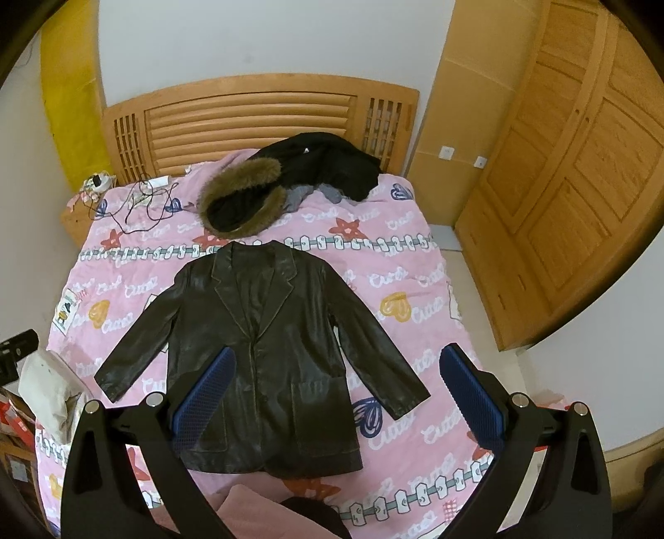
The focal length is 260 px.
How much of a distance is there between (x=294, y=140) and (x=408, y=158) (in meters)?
0.752

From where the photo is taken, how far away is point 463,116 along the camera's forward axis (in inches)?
43.47

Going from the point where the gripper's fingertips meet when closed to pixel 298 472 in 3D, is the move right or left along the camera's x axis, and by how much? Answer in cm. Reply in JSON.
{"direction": "left", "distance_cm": 9.5}

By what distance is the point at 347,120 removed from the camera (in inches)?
44.81

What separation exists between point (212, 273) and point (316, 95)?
942 mm

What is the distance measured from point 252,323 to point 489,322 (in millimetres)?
1467

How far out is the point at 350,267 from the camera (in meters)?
0.962

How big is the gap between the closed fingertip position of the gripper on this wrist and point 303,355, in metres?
0.644

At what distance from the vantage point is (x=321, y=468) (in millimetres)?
533

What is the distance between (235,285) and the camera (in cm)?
83.3

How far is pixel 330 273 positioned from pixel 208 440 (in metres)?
0.674

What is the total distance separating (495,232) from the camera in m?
1.346

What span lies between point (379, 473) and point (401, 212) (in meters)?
1.069

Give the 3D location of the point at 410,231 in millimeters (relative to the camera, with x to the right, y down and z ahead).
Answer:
(344, -194, 1098)

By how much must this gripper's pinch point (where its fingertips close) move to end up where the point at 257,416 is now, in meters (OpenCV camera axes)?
(-0.210, 0.357, 0.472)

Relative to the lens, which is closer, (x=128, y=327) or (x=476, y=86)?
(x=128, y=327)

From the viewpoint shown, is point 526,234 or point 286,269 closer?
point 286,269

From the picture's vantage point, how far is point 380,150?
1299 millimetres

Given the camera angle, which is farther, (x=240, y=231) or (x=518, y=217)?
(x=518, y=217)

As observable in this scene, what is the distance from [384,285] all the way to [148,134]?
4.753 feet

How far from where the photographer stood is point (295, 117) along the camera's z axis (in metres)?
1.082

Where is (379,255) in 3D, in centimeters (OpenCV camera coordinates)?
(18.5, -7.5, 100.8)

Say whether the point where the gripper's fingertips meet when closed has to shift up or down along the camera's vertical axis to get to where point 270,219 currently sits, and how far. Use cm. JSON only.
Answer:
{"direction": "up", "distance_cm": 26.1}

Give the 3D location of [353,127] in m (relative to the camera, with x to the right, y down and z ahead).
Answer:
(0.105, -0.764, 1.163)

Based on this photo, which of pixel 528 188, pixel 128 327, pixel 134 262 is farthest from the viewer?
pixel 528 188

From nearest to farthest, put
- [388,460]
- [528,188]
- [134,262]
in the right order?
[388,460] → [134,262] → [528,188]

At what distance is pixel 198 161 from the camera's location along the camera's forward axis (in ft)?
3.787
